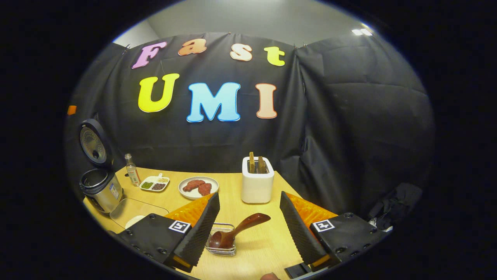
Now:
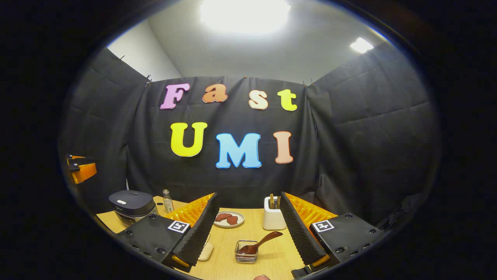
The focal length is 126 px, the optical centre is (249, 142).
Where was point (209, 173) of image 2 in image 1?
[179, 130]
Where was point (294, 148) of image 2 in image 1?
[279, 103]
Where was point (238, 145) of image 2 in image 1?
[214, 95]
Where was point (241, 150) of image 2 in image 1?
[216, 100]
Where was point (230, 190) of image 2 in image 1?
[203, 150]
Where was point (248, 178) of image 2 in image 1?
[224, 135]
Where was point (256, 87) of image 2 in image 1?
[241, 41]
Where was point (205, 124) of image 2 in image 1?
[177, 75]
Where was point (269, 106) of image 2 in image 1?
[253, 59]
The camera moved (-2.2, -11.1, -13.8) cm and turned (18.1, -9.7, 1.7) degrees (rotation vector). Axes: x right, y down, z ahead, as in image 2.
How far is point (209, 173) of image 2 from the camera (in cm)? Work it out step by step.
Match in image 1: (179, 130)
Lens distortion: too large to triangulate
Depth ≈ 96.5 cm
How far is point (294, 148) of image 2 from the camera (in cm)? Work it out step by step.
Match in image 1: (279, 103)
Lens distortion: too large to triangulate
Depth ≈ 109.3 cm
